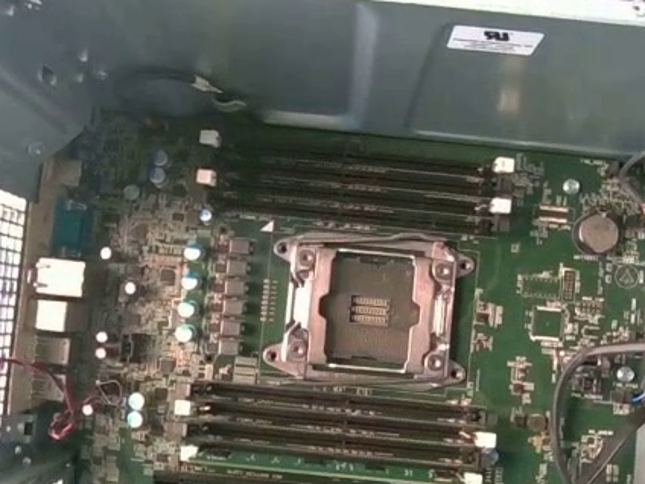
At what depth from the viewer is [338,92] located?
272mm

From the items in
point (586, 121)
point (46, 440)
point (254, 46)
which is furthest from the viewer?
point (46, 440)

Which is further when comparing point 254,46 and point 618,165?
point 618,165

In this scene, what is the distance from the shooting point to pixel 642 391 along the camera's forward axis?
286 millimetres

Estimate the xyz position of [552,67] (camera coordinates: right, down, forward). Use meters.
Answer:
(0.085, -0.064, 0.225)

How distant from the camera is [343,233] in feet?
1.022

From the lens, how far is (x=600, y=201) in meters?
0.312

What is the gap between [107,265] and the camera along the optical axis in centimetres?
31.3

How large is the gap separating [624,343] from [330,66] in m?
0.180

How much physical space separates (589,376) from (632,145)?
0.116 m

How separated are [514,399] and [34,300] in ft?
0.791

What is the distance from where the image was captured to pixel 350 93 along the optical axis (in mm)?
273

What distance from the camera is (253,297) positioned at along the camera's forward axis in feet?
1.014

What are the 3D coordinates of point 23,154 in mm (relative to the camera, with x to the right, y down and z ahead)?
(-124, -36, 253)

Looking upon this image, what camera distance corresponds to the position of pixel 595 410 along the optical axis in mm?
296

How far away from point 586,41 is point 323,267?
0.155 meters

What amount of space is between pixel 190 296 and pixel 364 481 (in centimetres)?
13.0

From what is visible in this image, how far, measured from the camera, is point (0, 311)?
0.262 metres

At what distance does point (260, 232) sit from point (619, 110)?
0.176 metres

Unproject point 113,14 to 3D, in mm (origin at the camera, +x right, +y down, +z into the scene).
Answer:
(-72, -78, 213)

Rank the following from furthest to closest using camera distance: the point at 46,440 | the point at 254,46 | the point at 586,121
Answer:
the point at 46,440 → the point at 586,121 → the point at 254,46

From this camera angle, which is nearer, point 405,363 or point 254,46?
point 254,46
